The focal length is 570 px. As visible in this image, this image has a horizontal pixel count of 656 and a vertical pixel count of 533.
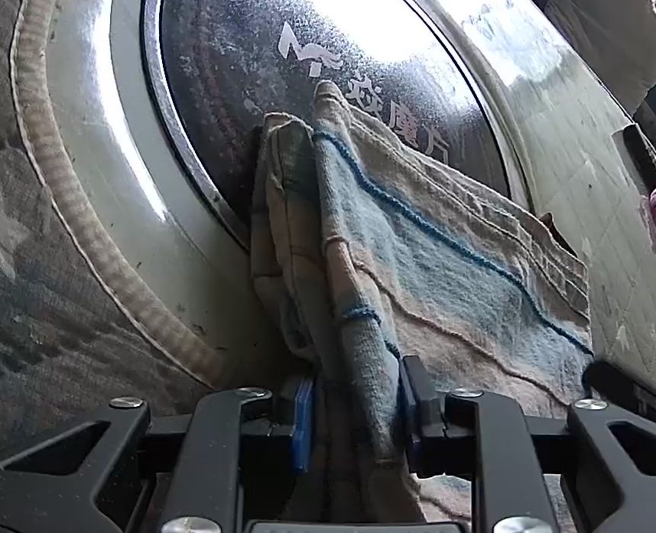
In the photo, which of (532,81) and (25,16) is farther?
(532,81)

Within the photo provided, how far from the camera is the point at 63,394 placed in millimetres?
127

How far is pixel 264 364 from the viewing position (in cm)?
17.1

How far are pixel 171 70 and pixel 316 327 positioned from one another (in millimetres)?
106

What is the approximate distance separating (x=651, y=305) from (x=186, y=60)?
0.444 m

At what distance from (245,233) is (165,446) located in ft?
0.346

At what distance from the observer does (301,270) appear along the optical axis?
16.2 centimetres

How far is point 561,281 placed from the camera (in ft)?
0.850

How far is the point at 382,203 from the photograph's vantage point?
0.626ft

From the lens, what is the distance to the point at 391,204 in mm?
195

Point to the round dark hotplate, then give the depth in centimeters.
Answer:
(308,37), 25.1 centimeters

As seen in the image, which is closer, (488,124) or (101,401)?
(101,401)

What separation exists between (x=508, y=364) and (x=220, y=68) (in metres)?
0.159

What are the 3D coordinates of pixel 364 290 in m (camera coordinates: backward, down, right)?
(-0.150, 0.006, 0.010)

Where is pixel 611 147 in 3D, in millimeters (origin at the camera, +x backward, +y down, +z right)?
(-540, -124, 299)

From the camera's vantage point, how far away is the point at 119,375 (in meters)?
0.138

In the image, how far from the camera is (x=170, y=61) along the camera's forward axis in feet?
0.622

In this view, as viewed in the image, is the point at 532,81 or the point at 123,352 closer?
the point at 123,352
